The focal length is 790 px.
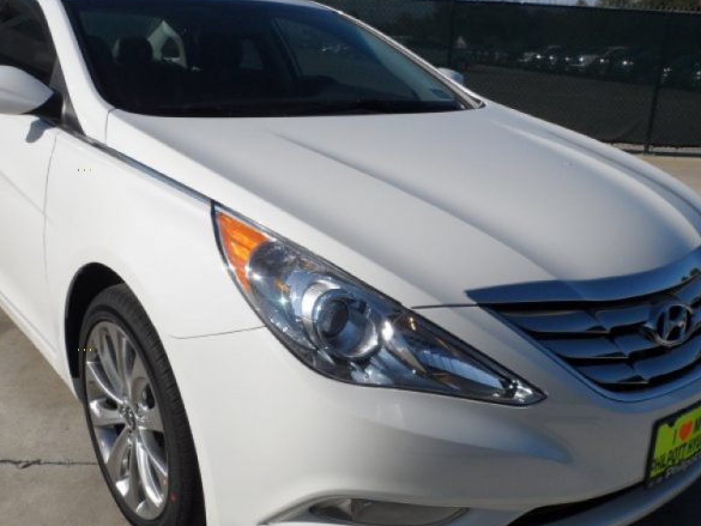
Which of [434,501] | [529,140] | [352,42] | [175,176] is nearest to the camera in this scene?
[434,501]

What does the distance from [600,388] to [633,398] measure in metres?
0.10

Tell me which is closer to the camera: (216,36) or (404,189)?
(404,189)

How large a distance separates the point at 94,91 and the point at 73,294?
636mm

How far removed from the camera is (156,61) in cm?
273

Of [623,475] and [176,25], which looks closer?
[623,475]

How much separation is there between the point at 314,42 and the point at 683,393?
2.20 metres

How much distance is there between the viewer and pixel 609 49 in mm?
10080

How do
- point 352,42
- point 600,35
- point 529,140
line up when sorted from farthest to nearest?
point 600,35 > point 352,42 > point 529,140

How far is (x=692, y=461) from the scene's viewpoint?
207 cm

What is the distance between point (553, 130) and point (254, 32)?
125 centimetres

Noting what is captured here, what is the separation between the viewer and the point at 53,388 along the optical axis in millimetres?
3106

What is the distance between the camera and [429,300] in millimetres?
1676

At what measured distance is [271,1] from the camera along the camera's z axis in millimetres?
3491

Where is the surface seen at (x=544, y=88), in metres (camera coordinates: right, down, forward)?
(2.45, -2.21, 10.18)

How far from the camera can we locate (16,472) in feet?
8.32

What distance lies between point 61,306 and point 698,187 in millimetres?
7423

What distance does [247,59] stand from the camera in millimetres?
3029

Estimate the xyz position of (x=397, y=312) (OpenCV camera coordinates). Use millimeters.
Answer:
(98, 104, 1675)

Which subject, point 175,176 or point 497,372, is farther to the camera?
point 175,176

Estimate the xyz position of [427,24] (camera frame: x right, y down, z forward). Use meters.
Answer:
(0.96, -2.99, 10.07)

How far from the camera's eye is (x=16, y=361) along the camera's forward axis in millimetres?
3338

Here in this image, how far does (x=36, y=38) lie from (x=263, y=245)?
5.51 ft
